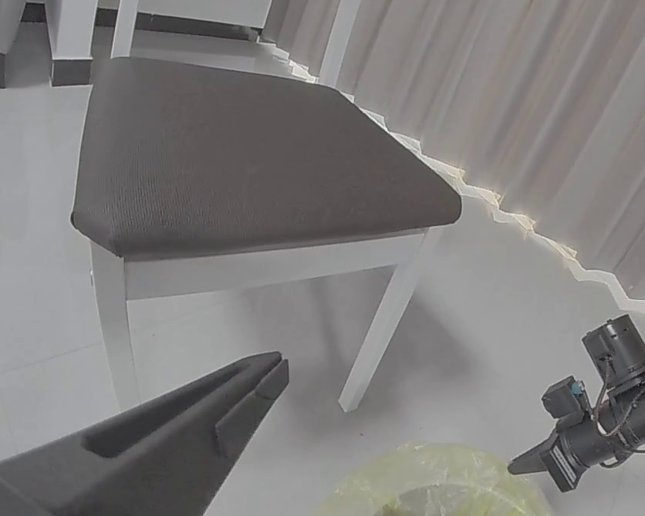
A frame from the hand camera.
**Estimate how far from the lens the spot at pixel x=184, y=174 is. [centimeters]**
Somewhere near 33.0 centimeters.

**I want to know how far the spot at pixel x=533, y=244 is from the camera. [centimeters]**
Around 131.9 centimeters.

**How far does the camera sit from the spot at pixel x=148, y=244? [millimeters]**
The camera is 284 millimeters from the spot at pixel x=148, y=244.

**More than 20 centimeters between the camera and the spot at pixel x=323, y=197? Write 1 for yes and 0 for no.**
1

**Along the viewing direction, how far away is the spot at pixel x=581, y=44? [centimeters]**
I'd say 98.5 centimeters.

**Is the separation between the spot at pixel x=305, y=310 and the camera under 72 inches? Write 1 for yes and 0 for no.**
1

